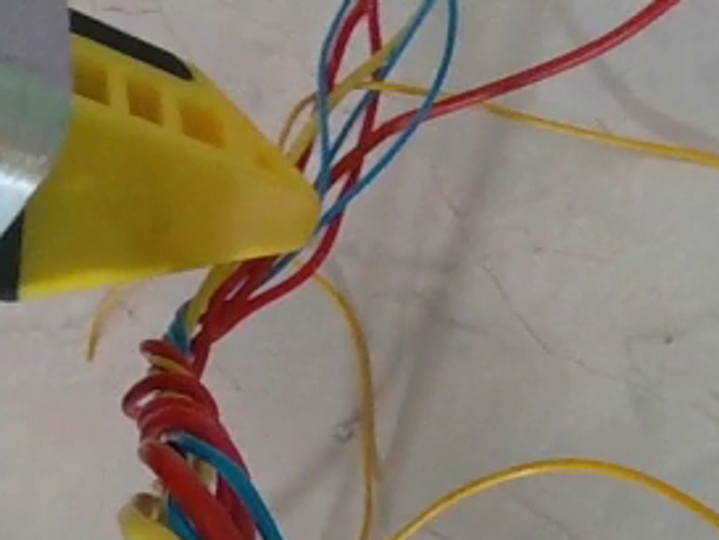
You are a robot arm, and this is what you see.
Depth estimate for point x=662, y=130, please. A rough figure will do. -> 24 cm
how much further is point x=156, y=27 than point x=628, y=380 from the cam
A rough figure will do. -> 12 cm
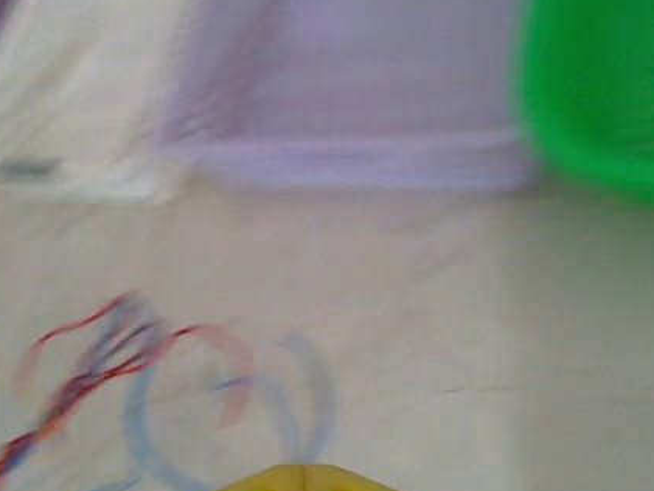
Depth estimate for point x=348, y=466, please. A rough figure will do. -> 36 cm
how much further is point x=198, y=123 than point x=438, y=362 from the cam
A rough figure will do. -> 8 cm
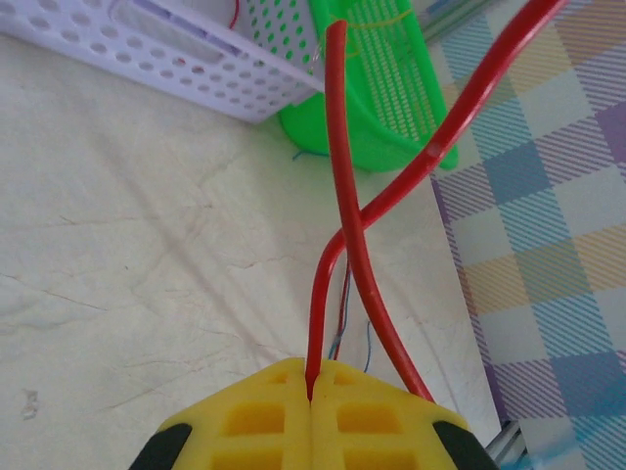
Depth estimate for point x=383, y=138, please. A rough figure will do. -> 33 cm
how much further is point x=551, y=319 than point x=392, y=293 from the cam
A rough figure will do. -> 16 cm
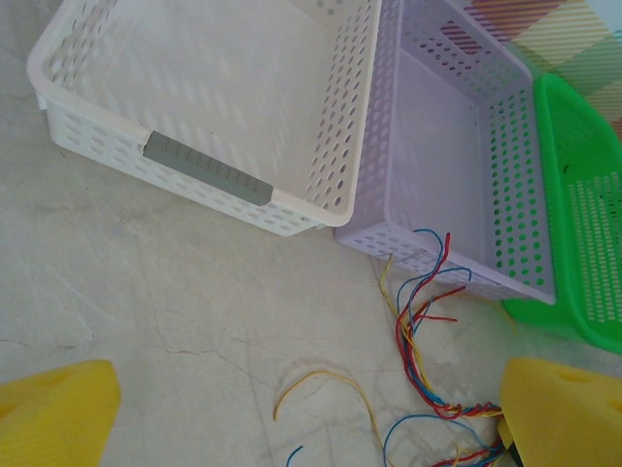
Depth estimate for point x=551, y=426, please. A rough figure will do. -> 8 cm
